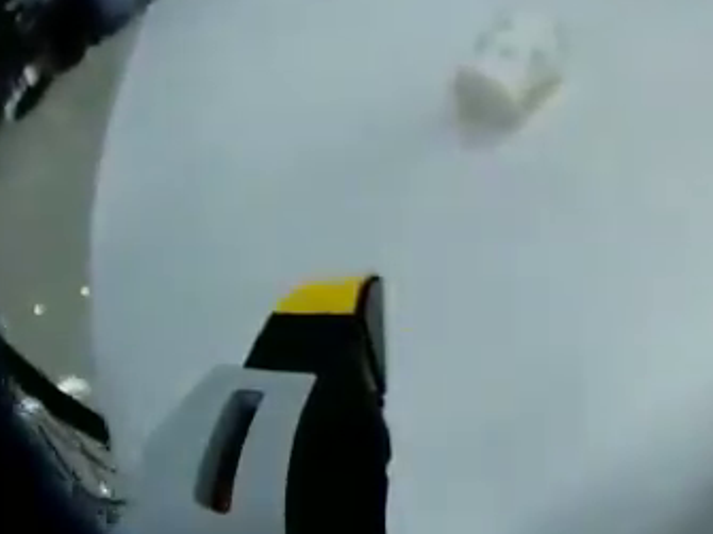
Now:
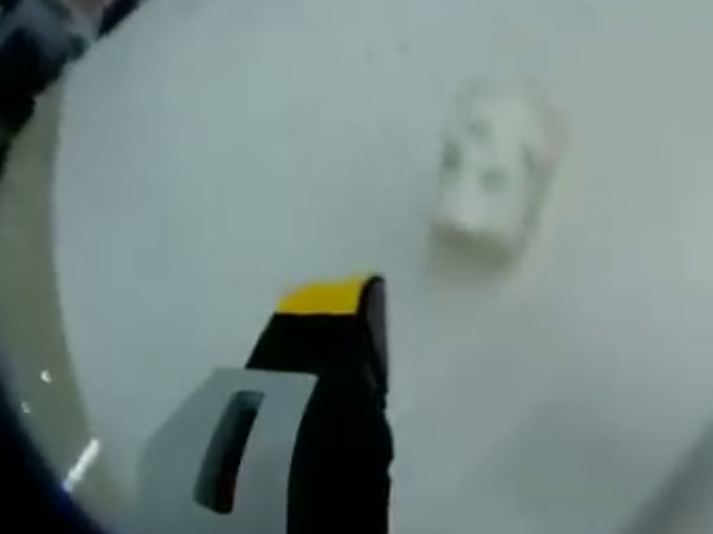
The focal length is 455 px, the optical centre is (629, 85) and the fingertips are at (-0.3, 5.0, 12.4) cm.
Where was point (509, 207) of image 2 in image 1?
[518, 77]
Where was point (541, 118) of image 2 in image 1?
[556, 36]
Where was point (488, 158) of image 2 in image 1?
[509, 40]
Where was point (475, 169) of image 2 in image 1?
[496, 45]
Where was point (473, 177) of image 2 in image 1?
[495, 52]
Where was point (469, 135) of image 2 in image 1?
[495, 26]
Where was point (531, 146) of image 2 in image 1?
[542, 50]
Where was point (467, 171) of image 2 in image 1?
[487, 49]
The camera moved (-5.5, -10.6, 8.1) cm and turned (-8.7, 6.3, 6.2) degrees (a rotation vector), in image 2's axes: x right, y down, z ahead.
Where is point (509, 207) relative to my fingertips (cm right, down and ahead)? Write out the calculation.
Same point in image 1: (518, 77)
Lens distortion: small
Corrected for the turn = (518, 77) rotated by (8.7, -6.3, -6.2) degrees = (457, 21)
Parallax in y = 21 - 207 = -186 px
Pixels from centre = 21 - 85 = -64 px
Depth = (focal length × move down - pixels from centre × move ahead) / parallax = (455 × (-10.6) - (-64) × 8.1) / (-186) = (-4823 - (-518.4)) / (-186) = -4304.6 / (-186) = 23.1 cm
Right of the camera ≈ -6.4 cm
Down from the camera ≈ 6.5 cm
Offset = (right, down, depth) - fingertips = (-6.4, 6.5, 23.1) - (-0.3, 5.0, 12.4) = (-6.1, 1.5, 10.7) cm
Would the fingertips close on that exact spot? no
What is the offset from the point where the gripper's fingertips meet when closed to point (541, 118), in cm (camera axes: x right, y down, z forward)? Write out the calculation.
Same point in image 1: (556, 36)
Lens distortion: small
Corrected for the turn = (556, 36) rotated by (8.7, -6.3, -6.2) degrees = (492, -26)
Parallax in y = -26 - 118 = -144 px
Pixels from centre = -26 - 85 = -111 px
Depth = (focal length × move down - pixels from centre × move ahead) / parallax = (455 × (-10.6) - (-111) × 8.1) / (-144) = (-4823 - (-899.1)) / (-144) = -3923.9 / (-144) = 27.2 cm
Right of the camera = (x - centre x) × depth / focal length = (541 - 629) × 27.2 / 455 = -5.3 cm
Down from the camera = (y - centre y) × depth / focal length = (118 - 85) × 27.2 / 455 = 2.0 cm
Offset = (right, down, depth) - fingertips = (-5.3, 2.0, 27.2) - (-0.3, 5.0, 12.4) = (-5.0, -3.0, 14.8) cm
Would the fingertips close on that exact spot? no
